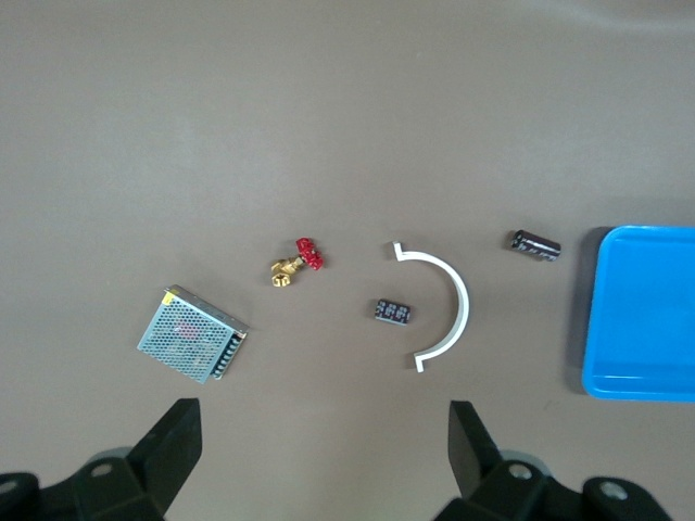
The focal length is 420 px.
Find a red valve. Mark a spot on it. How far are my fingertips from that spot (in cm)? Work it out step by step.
Where the fingertips would meet: at (324, 424), depth ≈ 16.4 cm
Red valve: at (310, 254), depth ≈ 59.3 cm
Forward = object depth - fingertip depth = 59.3 - 16.4 = 42.9 cm
Right of the fingertips ≈ -4.7 cm
Down from the fingertips ≈ -7.7 cm
Total distance = √(forward² + right² + down²) = √(42.9² + (-4.7)² + (-7.7)²) = 43.8 cm
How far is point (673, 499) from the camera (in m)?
0.69
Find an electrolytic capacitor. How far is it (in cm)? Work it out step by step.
Position in the image: (525, 241)
Opposite edges: (514, 238), (559, 253)
Apparent size = √((559 - 514)² + (253 - 238)²) = 47 px
Real size ≈ 6.8 cm
Depth = focal length · real size / apparent size = 420 · 6.8 / 47 = 60.8 cm
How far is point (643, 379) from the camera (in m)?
0.66
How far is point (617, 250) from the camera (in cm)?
62.9
